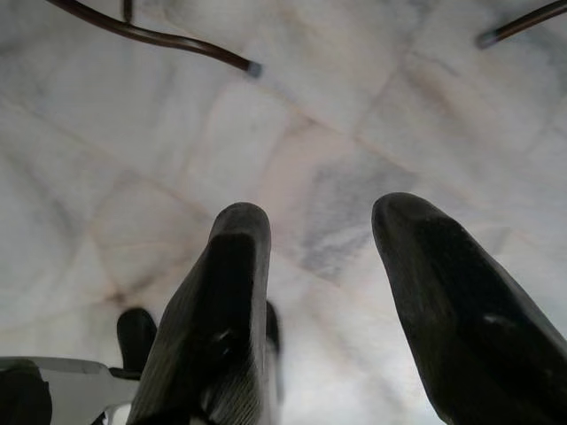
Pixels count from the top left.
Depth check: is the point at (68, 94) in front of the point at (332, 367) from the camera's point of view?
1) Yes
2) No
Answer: 2
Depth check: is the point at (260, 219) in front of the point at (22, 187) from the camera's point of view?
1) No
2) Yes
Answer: 2
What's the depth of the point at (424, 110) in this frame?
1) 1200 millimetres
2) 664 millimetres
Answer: 2
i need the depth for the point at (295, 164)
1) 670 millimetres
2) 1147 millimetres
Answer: 1
